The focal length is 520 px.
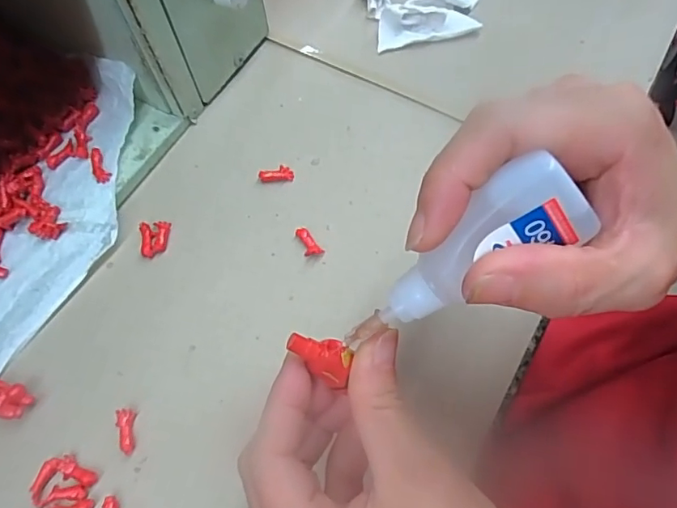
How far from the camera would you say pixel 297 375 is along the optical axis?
19.1 cm

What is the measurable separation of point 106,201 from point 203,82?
108 millimetres

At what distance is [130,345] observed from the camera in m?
0.303

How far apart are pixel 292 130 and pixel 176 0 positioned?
10.8cm

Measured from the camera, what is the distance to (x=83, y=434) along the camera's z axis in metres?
0.283

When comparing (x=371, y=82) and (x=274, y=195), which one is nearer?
(x=274, y=195)

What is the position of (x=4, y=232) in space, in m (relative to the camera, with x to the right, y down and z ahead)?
(-0.205, -0.013, 0.319)

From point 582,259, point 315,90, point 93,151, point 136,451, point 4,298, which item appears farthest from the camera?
point 315,90

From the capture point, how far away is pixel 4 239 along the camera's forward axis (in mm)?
318

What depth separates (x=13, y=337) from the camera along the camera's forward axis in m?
0.304

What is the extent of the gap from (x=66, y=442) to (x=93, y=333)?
0.061m

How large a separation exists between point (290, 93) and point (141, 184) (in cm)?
12.5

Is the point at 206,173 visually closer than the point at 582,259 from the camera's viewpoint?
No

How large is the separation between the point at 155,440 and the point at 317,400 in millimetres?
129

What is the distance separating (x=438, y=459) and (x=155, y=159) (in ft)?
0.905

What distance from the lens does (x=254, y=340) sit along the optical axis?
12.03 inches

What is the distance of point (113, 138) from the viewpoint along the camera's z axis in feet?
1.125

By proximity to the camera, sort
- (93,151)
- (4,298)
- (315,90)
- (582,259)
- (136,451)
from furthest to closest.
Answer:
(315,90), (93,151), (4,298), (136,451), (582,259)

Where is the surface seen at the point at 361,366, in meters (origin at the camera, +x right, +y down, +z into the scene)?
(0.008, 0.039, 0.183)

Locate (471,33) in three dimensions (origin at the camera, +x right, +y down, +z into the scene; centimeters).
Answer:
(10.3, -17.0, 40.0)

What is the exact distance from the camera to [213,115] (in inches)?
14.76

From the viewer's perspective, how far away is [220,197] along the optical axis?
1.141ft

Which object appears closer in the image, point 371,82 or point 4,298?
point 4,298
